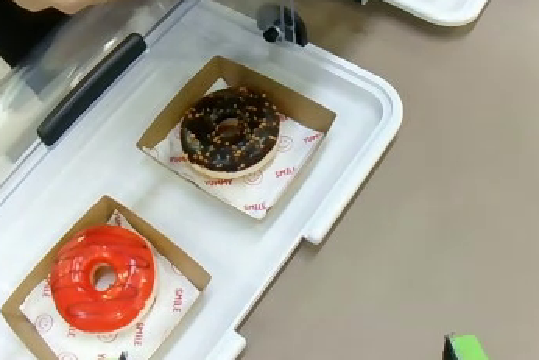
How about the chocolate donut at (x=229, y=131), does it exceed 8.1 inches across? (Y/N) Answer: N
